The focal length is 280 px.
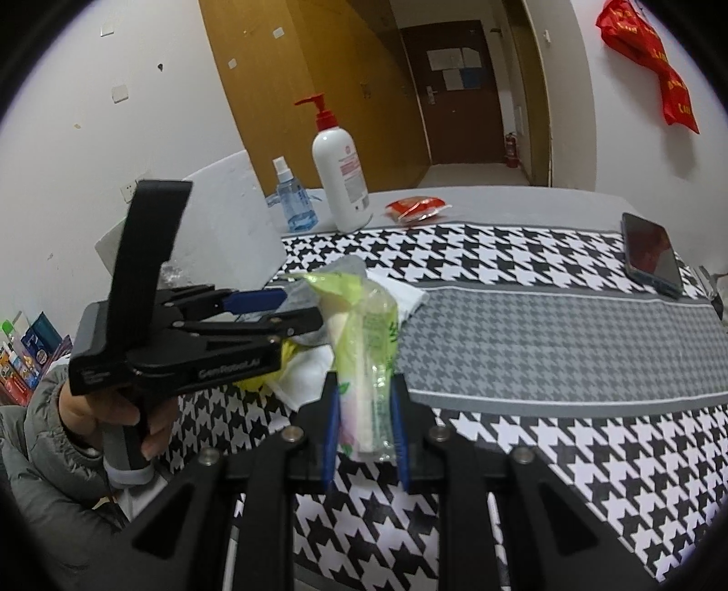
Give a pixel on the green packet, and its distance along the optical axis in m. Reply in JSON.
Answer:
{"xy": [364, 346], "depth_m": 0.112}

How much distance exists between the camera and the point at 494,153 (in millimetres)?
2918

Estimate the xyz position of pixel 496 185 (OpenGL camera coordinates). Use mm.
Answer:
(1327, 1252, -2390)

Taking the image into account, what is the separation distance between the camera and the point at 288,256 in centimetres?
37.2

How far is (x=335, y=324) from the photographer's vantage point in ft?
0.389

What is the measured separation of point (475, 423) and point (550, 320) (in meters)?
0.103

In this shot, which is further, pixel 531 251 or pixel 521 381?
pixel 531 251

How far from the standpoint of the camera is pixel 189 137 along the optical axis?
40.45 inches

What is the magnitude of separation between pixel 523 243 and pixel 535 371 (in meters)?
0.164

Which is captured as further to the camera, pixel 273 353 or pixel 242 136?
pixel 242 136

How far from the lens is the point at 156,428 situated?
12.2 cm

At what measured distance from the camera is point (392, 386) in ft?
0.351

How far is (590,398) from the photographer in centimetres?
12.3

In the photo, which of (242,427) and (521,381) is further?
(242,427)

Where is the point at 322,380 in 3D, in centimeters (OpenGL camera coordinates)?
(-3.0, -5.1, -19.1)

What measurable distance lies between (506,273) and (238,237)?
275 millimetres

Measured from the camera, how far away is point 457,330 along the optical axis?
19.6 centimetres
